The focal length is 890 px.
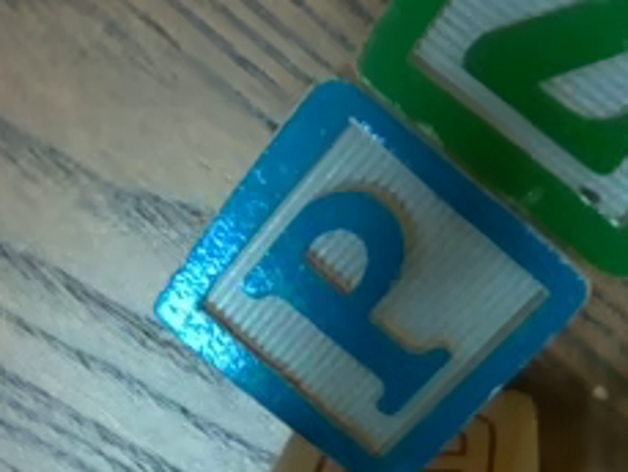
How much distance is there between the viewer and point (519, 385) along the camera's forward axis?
0.360ft

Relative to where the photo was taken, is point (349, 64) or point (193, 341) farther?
point (349, 64)

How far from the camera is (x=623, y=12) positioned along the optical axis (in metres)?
0.069

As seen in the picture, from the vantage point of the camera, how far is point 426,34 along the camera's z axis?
0.073 metres

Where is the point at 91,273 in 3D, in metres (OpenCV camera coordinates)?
(-0.029, 0.005, 0.119)

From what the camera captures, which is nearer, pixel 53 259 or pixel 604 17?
pixel 604 17

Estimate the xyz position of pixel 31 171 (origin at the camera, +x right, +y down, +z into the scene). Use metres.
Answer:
(-0.036, -0.008, 0.118)

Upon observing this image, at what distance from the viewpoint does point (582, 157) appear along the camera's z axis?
0.072 meters

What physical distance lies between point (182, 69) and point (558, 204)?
54 millimetres

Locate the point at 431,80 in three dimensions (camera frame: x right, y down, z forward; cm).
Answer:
(1.0, -1.2, 7.3)

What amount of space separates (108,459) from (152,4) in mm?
63

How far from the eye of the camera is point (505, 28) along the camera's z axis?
0.071 meters

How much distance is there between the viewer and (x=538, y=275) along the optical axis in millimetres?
75

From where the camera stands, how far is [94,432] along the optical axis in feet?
0.414

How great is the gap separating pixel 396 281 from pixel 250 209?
0.047ft

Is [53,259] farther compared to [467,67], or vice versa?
[53,259]

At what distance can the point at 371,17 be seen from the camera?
103 millimetres

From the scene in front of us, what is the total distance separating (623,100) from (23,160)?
0.078 metres

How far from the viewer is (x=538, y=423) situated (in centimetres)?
11.0

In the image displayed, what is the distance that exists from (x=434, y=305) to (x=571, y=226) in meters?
0.014
